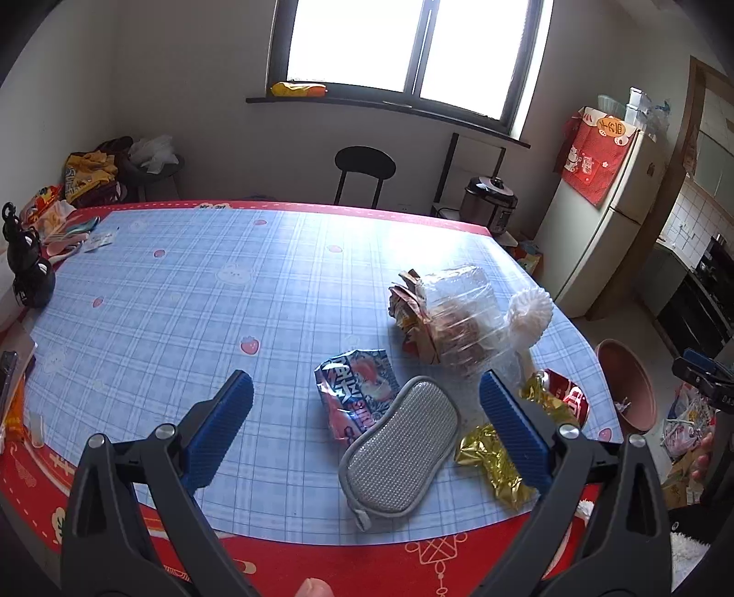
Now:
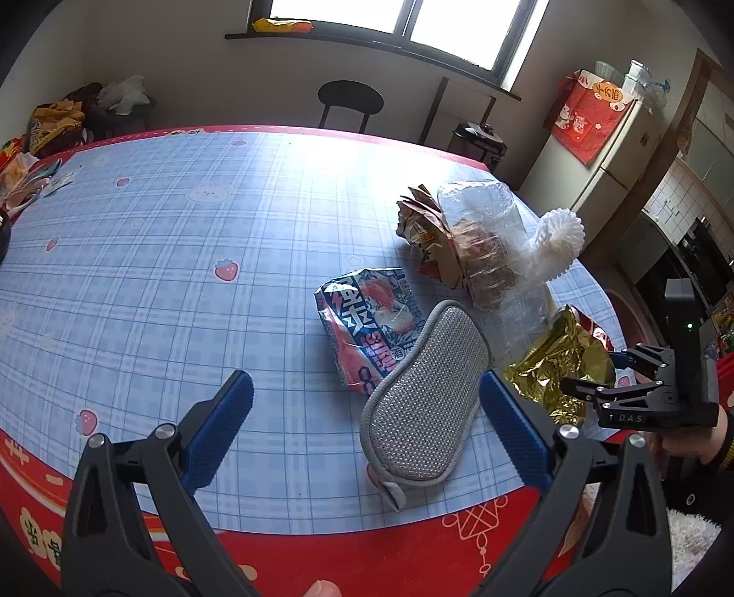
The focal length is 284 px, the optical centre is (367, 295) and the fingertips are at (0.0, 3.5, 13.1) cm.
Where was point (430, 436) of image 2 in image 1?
[397, 479]
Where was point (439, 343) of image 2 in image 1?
[408, 410]
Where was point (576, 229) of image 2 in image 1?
[544, 304]
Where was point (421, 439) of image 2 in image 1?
[389, 479]
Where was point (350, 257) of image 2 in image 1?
[349, 337]
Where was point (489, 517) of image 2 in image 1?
[448, 548]
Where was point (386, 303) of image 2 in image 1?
[370, 378]
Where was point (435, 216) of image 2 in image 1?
[416, 303]
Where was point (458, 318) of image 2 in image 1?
[428, 390]
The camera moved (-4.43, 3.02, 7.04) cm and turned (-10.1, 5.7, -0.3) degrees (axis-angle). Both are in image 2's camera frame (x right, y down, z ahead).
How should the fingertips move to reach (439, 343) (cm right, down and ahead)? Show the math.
Match in image 1: (408, 410)
Lens distortion: small
With the camera's turn undone = (408, 410) rotated by (10.1, -5.7, 0.3) degrees = (378, 354)
Parallax in x = 378 - 439 = -61 px
Pixels from centre = 378 - 367 = 11 px
Depth = (focal length * move right - pixels from centre * move ahead) / parallax = (284 * (-4.43) - 11 * 7.04) / (-61) = (-1258.12 - 77.44) / (-61) = -1335.56 / (-61) = 21.9 cm
Right of the camera ≈ 5.7 cm
Down from the camera ≈ 3.9 cm
From the fingertips = (right, down, depth) - fingertips = (5.7, 3.9, 21.9) - (0.0, 3.5, 13.1) = (5.7, 0.4, 8.8) cm
Would closing now pinch that exact spot? no
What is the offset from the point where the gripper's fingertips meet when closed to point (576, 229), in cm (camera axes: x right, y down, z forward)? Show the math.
Match in image 1: (544, 304)
Lens distortion: too large to triangulate
Depth ≈ 23.6 cm
Right of the camera ≈ 22.4 cm
Down from the camera ≈ -7.0 cm
From the fingertips = (right, down, depth) - fingertips = (22.4, -7.0, 23.6) - (0.0, 3.5, 13.1) = (22.4, -10.5, 10.5) cm
Would closing now pinch that exact spot? no
